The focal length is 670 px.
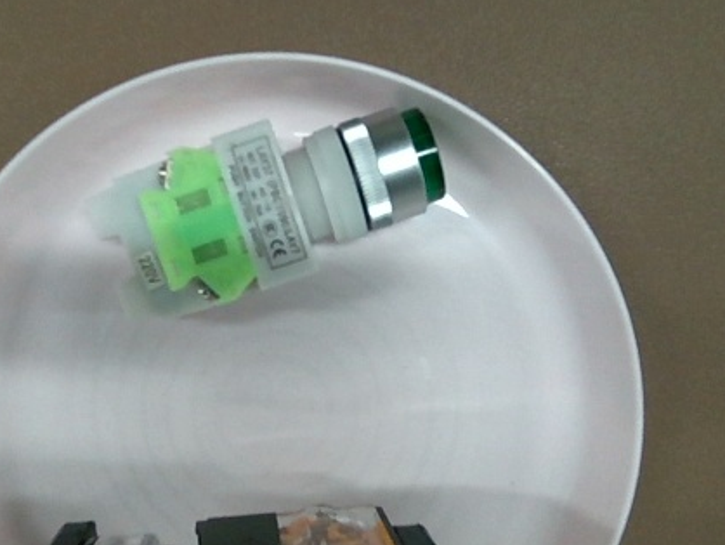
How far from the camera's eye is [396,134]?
6.12 inches

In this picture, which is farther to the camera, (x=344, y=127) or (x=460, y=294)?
(x=460, y=294)

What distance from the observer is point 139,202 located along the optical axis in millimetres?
150

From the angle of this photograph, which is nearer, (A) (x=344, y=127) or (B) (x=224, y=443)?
(A) (x=344, y=127)

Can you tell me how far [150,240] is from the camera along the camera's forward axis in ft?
0.513

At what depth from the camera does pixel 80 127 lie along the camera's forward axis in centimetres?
15.8

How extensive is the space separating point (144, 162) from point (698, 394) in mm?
161

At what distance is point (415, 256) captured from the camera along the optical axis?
0.590 feet

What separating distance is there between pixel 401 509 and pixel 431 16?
5.21 inches

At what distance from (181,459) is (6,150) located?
97 millimetres

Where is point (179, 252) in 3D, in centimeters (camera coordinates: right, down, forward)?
(-4.2, -0.5, 15.0)

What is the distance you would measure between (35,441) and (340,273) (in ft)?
0.318

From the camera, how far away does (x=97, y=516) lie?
0.590 feet

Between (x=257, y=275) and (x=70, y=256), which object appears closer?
(x=257, y=275)

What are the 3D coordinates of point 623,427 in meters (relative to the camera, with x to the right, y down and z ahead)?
(0.064, 0.039, 0.173)

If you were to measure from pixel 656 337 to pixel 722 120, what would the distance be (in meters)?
0.059

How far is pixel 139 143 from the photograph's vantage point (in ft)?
0.547

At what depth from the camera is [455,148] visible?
6.63 inches

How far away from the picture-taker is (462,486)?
0.186m

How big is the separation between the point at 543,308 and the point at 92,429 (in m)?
0.126

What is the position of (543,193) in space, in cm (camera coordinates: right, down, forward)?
(4.3, -1.9, 16.6)
